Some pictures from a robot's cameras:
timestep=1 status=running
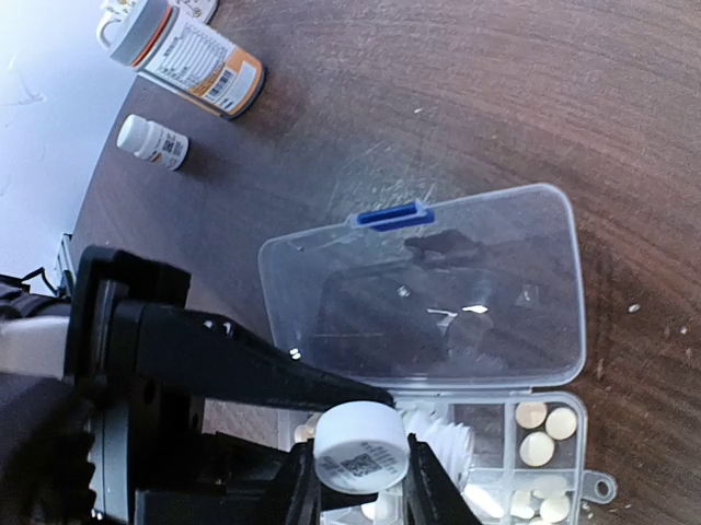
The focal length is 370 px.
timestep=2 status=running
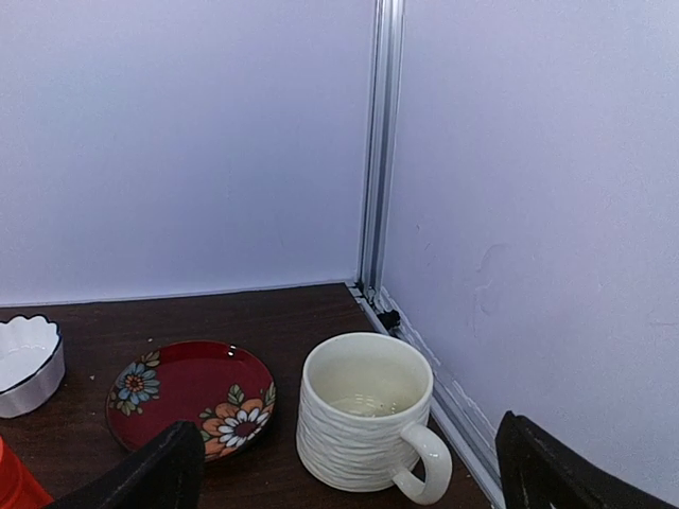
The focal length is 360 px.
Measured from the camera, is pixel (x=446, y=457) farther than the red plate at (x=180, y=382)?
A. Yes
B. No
B
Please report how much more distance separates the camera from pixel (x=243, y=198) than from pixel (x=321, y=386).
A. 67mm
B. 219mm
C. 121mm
B
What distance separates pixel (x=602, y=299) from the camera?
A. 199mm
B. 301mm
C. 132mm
A
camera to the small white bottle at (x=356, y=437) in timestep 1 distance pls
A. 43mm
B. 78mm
B
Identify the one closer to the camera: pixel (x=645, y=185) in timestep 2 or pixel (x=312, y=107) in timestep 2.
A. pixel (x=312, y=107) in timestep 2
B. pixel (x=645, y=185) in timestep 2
B
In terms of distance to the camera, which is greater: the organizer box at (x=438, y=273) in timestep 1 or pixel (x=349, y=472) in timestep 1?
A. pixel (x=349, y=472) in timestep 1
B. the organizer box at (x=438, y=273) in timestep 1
B
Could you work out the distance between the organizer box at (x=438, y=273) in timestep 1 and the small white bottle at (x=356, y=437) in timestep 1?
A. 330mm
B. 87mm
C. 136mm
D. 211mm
B
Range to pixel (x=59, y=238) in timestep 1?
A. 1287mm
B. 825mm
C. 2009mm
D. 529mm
D
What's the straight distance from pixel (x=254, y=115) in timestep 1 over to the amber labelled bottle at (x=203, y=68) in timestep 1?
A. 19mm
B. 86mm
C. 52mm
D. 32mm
C
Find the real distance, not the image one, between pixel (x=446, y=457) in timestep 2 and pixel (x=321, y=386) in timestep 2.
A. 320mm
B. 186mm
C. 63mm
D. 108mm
D
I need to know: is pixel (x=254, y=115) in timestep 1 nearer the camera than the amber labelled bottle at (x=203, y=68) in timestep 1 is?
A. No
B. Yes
A
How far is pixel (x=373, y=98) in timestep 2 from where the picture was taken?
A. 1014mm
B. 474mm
B
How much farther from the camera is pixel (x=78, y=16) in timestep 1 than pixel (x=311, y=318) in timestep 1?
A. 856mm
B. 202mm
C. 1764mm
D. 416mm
B
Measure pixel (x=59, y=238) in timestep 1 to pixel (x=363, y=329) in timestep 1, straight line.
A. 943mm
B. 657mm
B
